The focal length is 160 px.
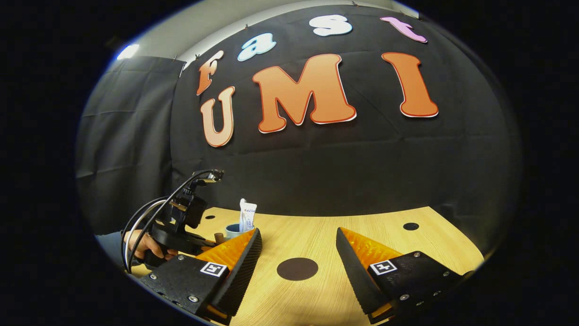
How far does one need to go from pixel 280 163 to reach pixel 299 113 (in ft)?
0.705

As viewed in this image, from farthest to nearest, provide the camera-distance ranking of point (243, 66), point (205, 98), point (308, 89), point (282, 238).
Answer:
point (205, 98), point (243, 66), point (308, 89), point (282, 238)

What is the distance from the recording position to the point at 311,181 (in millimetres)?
533

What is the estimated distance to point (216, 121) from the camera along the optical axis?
2.256ft

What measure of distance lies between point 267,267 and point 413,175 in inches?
20.70

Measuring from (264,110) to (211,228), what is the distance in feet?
1.886

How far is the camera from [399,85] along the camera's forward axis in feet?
1.092

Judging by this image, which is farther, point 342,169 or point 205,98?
point 205,98

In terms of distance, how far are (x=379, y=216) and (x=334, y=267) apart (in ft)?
0.984

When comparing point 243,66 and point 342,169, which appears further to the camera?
point 243,66

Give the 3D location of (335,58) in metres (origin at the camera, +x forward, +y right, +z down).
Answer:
(0.403, 0.160, -0.432)

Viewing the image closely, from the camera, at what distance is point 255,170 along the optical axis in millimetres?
627

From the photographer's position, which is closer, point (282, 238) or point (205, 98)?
point (282, 238)

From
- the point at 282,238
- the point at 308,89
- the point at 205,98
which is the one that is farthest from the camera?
the point at 205,98

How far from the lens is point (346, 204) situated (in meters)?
0.497

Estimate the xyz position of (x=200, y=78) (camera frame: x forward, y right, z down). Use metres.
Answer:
(0.737, -0.606, -0.644)

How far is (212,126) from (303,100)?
50.5cm

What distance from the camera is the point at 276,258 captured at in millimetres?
300

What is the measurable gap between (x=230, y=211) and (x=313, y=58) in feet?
2.924

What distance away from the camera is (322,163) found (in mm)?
502

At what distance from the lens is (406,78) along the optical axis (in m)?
0.313

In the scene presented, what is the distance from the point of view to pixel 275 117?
534 millimetres

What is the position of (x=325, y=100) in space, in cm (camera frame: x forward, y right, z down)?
(44.7, 11.3, -23.3)
